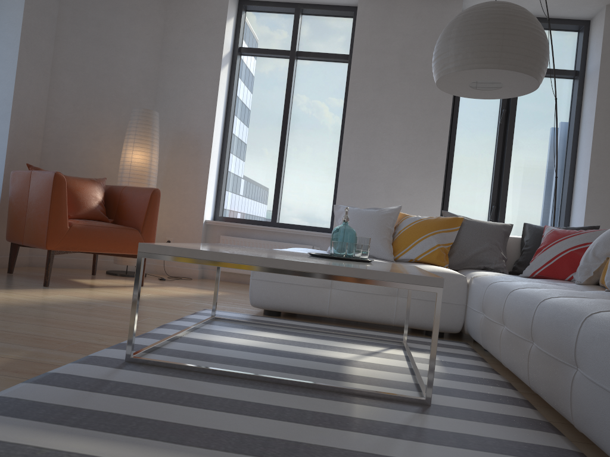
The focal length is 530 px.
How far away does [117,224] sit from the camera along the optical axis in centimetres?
432

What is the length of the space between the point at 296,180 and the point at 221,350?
3578 mm

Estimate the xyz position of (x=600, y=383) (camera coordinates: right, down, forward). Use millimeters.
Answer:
(764, 401, 1365)

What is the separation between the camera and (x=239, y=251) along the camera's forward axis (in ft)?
7.03

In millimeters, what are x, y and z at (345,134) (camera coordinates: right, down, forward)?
(398, -916, 5158)

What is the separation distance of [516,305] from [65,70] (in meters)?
4.43

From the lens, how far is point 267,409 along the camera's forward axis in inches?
61.6

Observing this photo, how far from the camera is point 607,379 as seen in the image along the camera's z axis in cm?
133

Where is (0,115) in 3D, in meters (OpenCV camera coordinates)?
(-2.50, -0.92, 4.33)

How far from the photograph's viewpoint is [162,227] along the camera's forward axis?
5337mm

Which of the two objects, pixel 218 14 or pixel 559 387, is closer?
pixel 559 387

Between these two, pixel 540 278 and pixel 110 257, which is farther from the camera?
pixel 110 257

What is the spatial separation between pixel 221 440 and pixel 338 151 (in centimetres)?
457

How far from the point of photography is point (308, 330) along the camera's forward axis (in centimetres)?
291

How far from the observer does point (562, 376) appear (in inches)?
64.2

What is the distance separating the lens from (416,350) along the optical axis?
2.74m

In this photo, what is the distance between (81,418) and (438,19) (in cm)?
488

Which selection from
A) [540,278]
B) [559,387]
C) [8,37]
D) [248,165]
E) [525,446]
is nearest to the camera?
[525,446]

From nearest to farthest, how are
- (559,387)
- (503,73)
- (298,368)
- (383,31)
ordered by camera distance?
(559,387) → (298,368) → (503,73) → (383,31)

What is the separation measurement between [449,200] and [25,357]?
4.45 m

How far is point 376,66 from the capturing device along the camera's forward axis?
5.15m

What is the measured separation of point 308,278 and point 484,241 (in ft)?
4.63
